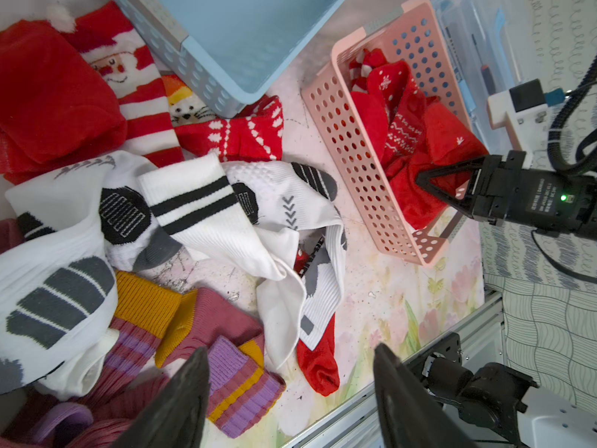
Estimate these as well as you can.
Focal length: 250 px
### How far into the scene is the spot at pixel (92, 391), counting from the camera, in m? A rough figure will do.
around 0.22 m

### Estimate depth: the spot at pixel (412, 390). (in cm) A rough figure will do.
around 7 cm

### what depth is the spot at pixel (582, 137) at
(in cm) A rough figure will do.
around 48 cm

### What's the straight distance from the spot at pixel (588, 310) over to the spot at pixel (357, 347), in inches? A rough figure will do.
around 20 in

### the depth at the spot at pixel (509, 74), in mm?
around 378 mm

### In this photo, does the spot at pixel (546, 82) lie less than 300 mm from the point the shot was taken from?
no

